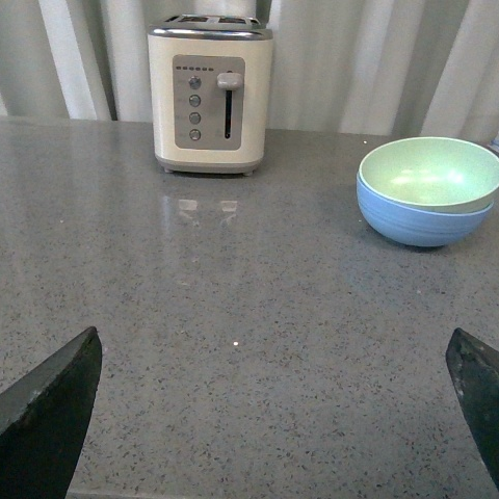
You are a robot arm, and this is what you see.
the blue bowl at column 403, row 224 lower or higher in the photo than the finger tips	higher
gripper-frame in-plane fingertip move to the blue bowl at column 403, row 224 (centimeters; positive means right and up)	+15.2, -9.8
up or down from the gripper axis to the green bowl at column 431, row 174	down
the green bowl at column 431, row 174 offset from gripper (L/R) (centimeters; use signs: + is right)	+21.6
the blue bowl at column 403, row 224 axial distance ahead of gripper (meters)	0.271
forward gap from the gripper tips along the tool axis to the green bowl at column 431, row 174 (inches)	14.5
